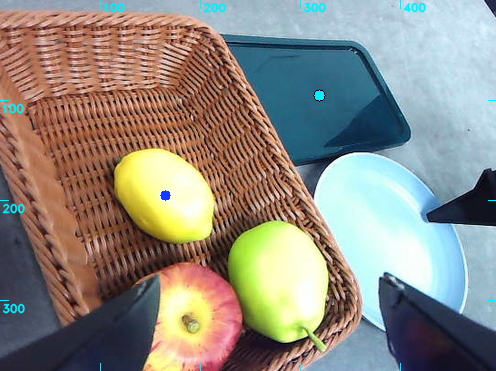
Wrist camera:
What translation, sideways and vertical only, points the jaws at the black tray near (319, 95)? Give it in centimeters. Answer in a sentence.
To point right at the black tray near (319, 95), I need to shift 5.6cm to the right and 2.1cm up.
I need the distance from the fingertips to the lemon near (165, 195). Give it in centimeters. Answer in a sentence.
The gap between the jaw tips and the lemon near (165, 195) is about 17.0cm.
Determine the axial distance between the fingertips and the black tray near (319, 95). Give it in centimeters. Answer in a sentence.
Projected onto the approach axis, the distance from the fingertips to the black tray near (319, 95) comes to 39.8cm.
